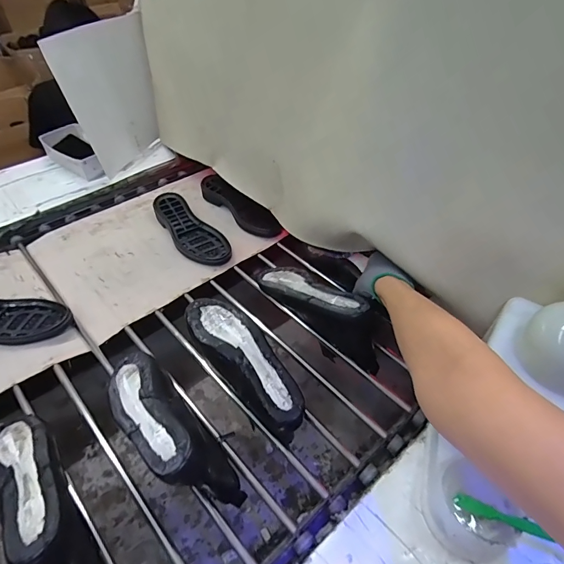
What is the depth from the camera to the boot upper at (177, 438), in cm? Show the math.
Edges: (123, 357), (237, 506)
Physical size across the line of sight: about 24.8 cm
Size in pixels = sqrt((237 - 123)^2 + (506 - 357)^2) = 188 px
Focal length: about 380 px
Distance = focal length * physical size / size in pixels = 380 * 24.8 / 188 = 50.1 cm
